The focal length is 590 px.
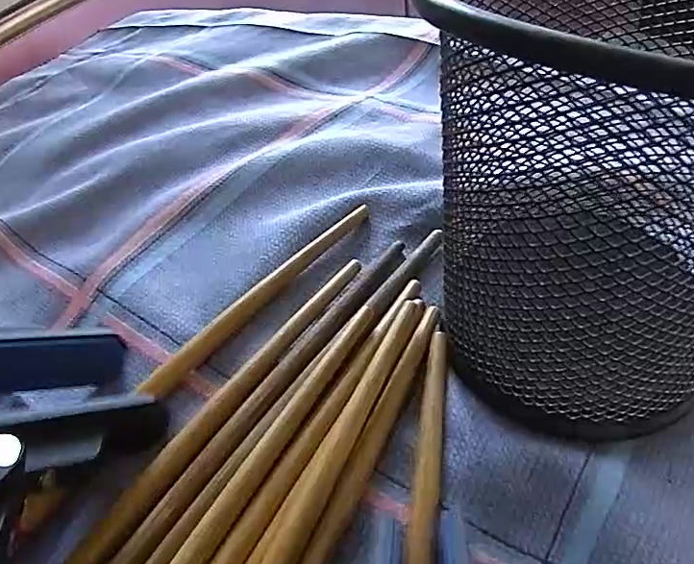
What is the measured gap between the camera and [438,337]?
0.16 m

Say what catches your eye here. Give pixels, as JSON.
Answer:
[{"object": "mesh basket", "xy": [624, 219]}]

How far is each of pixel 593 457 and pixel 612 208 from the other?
66 millimetres

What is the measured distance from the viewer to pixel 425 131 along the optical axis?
9.35 inches

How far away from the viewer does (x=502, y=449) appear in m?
0.13

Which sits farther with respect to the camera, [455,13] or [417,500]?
[417,500]

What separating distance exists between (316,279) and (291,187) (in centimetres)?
5.1

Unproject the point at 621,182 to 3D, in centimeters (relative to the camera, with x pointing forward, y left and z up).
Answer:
(8.8, -4.4, 1.8)

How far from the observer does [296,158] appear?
23.2 centimetres

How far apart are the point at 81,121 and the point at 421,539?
11.34 inches

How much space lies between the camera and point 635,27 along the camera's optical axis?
0.431 feet

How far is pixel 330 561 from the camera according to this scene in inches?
4.63

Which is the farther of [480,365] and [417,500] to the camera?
[480,365]

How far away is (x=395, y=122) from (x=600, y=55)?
18.0cm

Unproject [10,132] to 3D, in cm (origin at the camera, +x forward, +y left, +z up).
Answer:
(31.5, 20.8, 10.0)

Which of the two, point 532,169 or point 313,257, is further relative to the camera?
point 313,257

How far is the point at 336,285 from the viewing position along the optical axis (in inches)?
6.95

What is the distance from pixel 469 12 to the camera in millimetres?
84
